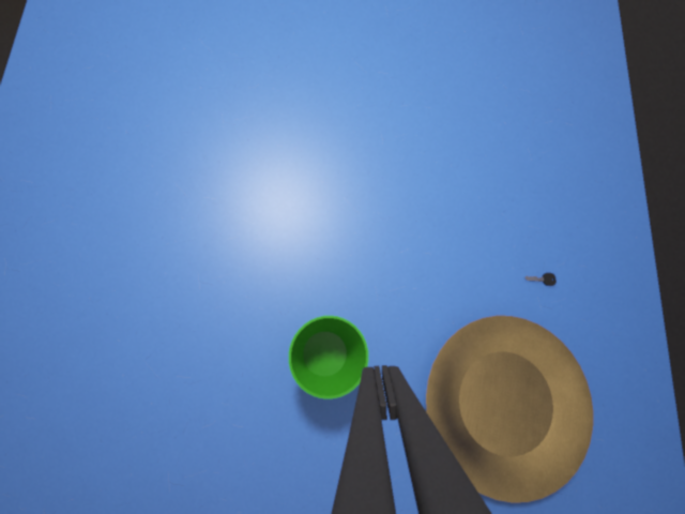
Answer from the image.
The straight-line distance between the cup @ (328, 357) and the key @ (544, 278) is 341 mm.
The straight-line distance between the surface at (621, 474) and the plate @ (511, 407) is 175 mm.
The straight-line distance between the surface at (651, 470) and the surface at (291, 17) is 865 mm.
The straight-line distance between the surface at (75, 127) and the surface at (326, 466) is 584 mm.
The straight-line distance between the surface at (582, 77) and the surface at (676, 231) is 1360 mm.
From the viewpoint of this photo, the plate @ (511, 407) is 497 mm away.
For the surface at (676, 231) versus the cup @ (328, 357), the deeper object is the surface at (676, 231).
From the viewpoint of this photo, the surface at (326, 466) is 461 mm away.
